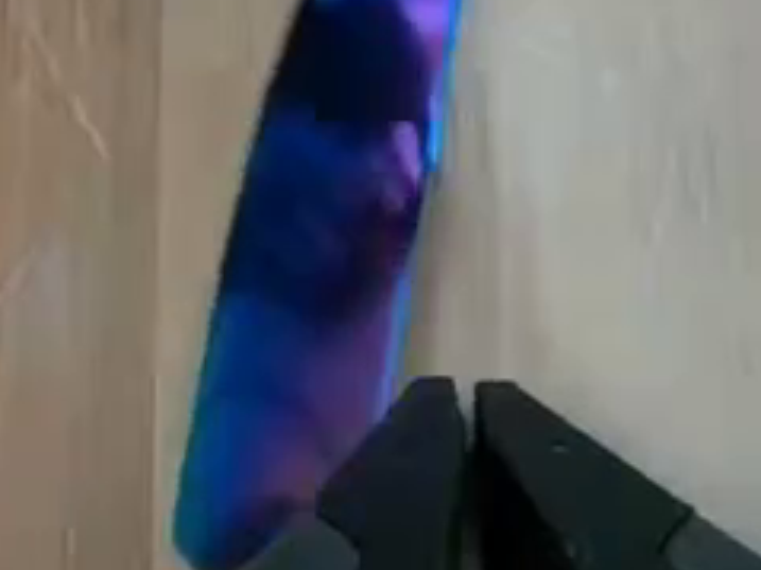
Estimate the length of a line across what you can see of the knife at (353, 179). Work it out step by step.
Physical size: about 2.1 cm
Endpoints: (249, 159), (424, 194)
Size in the image = sqrt((424 - 249)^2 + (194 - 159)^2) = 178 px
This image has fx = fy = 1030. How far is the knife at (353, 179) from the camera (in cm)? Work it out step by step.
Depth = focal length * physical size / size in the image = 1030 * 2.1 / 178 = 12.2 cm
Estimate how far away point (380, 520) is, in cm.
7.1
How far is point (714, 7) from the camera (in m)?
0.141
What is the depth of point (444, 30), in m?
0.132
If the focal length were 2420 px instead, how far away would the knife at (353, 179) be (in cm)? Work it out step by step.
Depth = focal length * physical size / size in the image = 2420 * 2.1 / 178 = 28.6 cm
